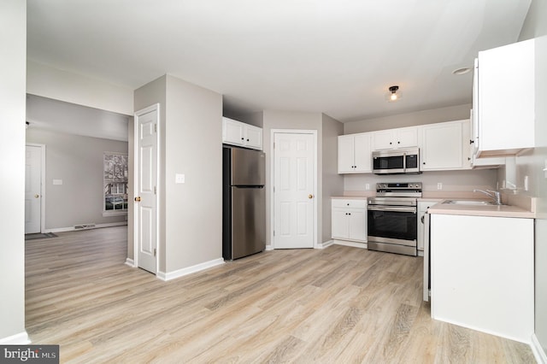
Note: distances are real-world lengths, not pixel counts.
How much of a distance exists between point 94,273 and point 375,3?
13.3 ft

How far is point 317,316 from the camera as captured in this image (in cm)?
215

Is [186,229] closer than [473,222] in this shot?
No

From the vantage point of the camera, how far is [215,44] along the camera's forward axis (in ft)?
7.92

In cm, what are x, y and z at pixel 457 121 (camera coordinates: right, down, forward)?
(274, -90, 389)

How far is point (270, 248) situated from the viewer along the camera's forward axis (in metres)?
4.38

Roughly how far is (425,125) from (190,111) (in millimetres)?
3614

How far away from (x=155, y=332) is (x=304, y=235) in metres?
2.93

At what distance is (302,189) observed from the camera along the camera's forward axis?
4.52m

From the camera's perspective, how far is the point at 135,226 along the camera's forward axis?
348 centimetres

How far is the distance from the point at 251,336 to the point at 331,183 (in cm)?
338

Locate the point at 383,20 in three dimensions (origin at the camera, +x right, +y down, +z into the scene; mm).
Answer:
(857, -1263, 2037)

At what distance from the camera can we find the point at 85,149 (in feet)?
21.5

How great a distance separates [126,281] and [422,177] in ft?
15.3

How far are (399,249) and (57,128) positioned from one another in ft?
24.0

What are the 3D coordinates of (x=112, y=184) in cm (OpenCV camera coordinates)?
(-441, 8, 715)

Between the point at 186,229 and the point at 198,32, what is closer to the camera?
the point at 198,32

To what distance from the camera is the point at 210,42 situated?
93.4 inches

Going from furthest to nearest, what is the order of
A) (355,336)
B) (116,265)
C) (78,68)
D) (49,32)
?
1. (116,265)
2. (78,68)
3. (49,32)
4. (355,336)

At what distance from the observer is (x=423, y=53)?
2547 mm

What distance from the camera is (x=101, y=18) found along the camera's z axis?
2.02 meters

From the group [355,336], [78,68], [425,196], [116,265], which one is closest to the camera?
[355,336]

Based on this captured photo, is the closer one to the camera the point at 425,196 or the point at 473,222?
the point at 473,222
